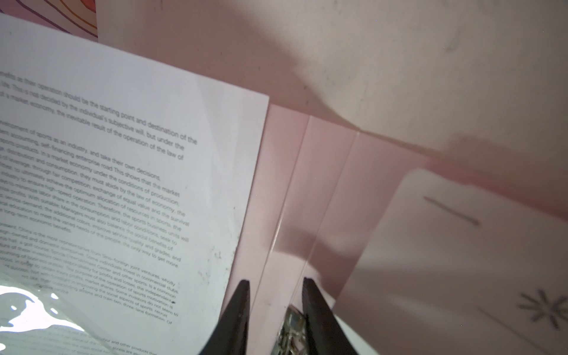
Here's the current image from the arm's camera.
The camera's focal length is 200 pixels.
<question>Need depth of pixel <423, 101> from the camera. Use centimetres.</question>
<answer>I'd say 6.2 centimetres.</answer>
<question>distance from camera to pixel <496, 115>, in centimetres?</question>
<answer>It's about 5.2 centimetres away.</answer>
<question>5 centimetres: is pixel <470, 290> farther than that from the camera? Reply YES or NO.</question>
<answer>YES</answer>
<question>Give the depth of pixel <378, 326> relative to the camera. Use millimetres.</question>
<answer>Estimated at 82 millimetres.</answer>
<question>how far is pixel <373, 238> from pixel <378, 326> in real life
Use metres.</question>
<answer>Close to 0.035 metres.</answer>
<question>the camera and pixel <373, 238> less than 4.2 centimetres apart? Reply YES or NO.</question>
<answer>NO</answer>
